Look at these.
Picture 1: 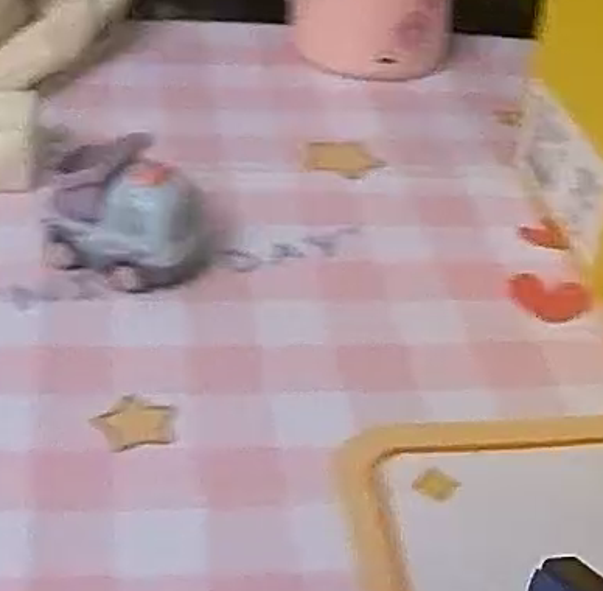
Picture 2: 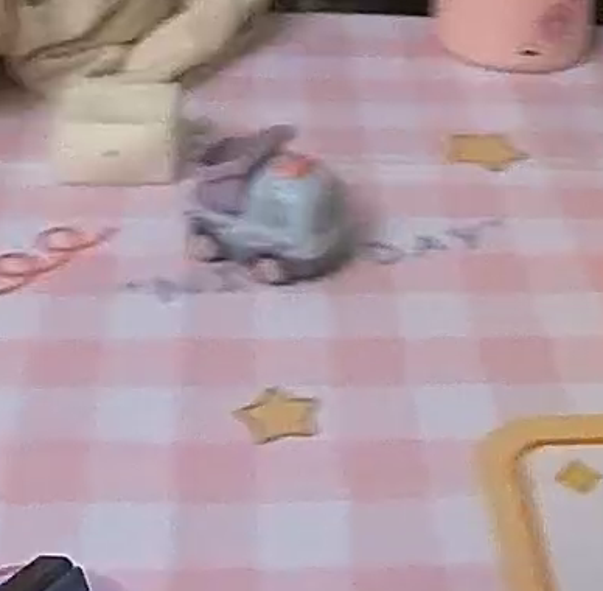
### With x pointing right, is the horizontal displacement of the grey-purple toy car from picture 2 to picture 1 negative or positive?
negative

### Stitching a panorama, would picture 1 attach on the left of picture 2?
no

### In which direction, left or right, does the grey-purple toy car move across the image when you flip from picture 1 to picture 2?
right

